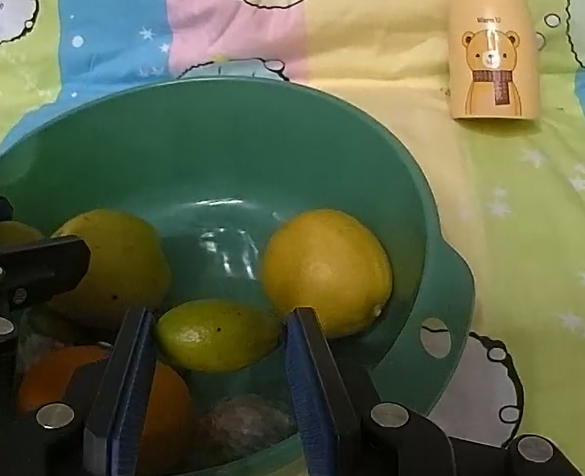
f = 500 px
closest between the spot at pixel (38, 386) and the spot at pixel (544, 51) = spot at pixel (38, 386)
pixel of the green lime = (220, 335)
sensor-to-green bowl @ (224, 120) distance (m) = 0.25
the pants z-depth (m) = Not visible
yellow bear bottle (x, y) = (493, 47)
